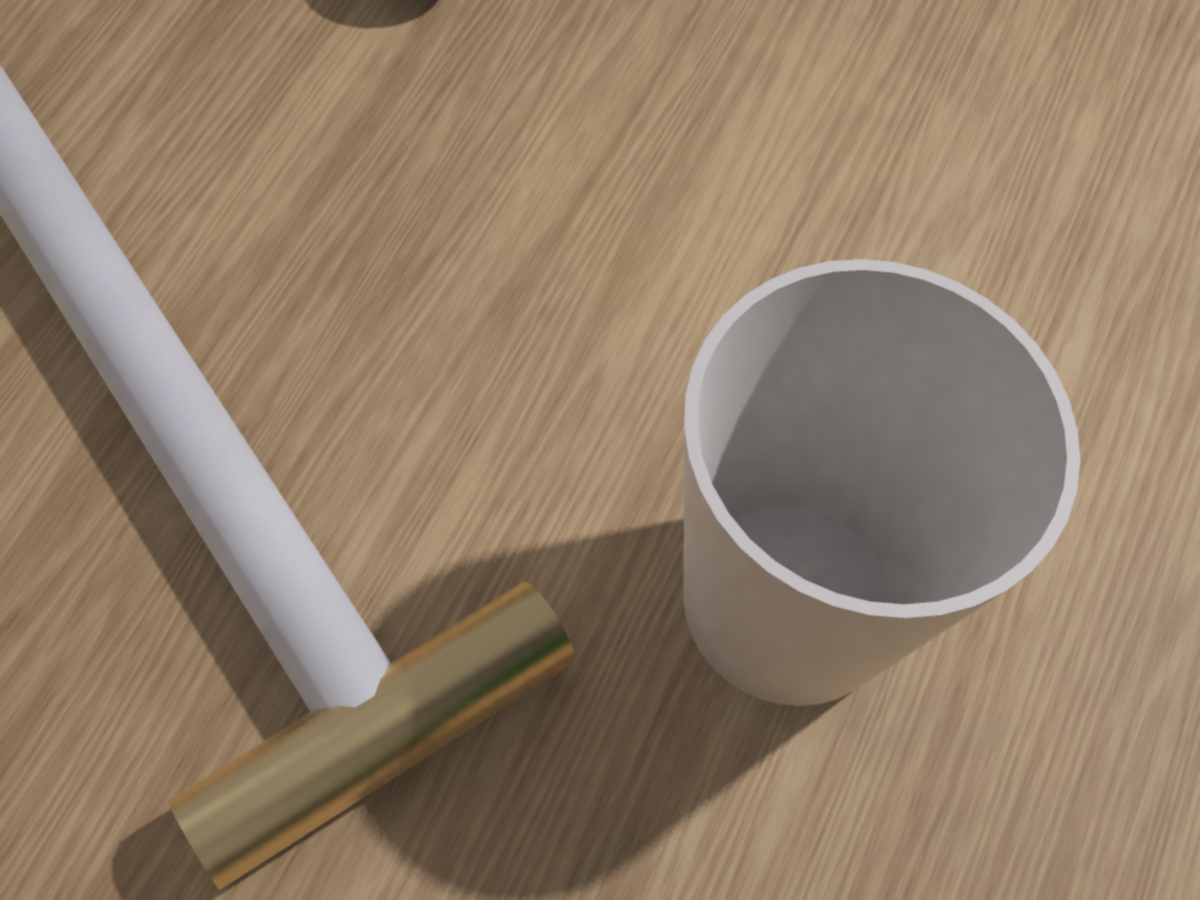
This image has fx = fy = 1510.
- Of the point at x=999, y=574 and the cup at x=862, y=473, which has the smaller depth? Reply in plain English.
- It's the point at x=999, y=574.
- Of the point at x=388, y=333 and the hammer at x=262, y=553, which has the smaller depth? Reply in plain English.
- It's the hammer at x=262, y=553.
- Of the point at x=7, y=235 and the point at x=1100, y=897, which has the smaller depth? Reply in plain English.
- It's the point at x=1100, y=897.
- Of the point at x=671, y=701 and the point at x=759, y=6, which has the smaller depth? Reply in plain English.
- It's the point at x=671, y=701.
